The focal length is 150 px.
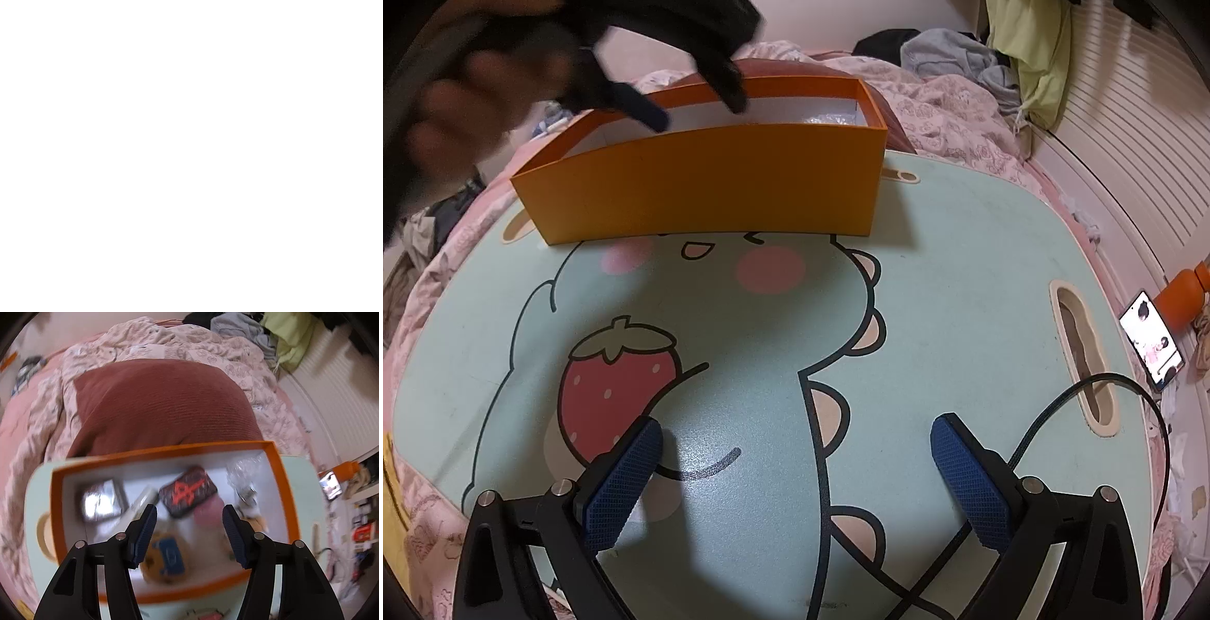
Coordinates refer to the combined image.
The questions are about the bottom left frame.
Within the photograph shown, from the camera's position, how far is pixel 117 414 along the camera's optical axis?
0.485 feet

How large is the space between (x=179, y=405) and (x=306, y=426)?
0.692 meters

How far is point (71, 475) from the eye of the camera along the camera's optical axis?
0.115 meters

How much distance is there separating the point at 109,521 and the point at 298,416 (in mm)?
789

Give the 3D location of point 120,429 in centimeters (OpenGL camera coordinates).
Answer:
(-8.1, 4.9, -15.5)

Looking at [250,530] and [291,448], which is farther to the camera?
[291,448]

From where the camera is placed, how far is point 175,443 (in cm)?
16.7

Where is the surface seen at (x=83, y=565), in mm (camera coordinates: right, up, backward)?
(-49, -45, -44)

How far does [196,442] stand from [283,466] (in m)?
0.102

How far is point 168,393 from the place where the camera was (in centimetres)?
15.3

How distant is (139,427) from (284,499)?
7.03 inches

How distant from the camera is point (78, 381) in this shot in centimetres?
20.1

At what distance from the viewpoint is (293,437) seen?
36.5cm

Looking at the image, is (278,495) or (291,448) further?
(291,448)

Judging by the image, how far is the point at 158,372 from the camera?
0.511 feet

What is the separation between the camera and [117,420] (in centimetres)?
15.0

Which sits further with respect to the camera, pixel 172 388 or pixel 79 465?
pixel 172 388
